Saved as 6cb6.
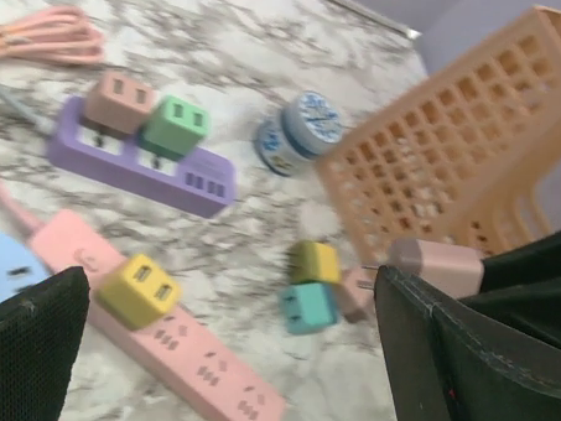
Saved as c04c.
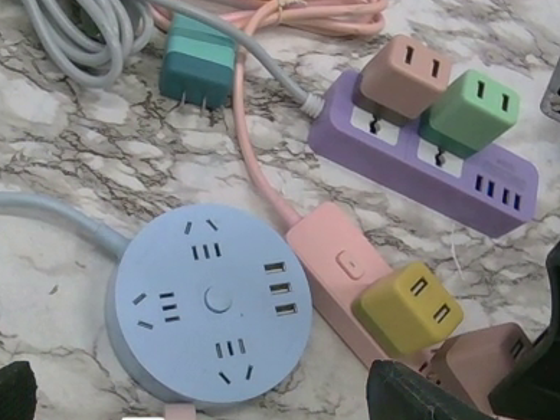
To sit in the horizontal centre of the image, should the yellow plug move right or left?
left
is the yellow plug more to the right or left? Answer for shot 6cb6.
left
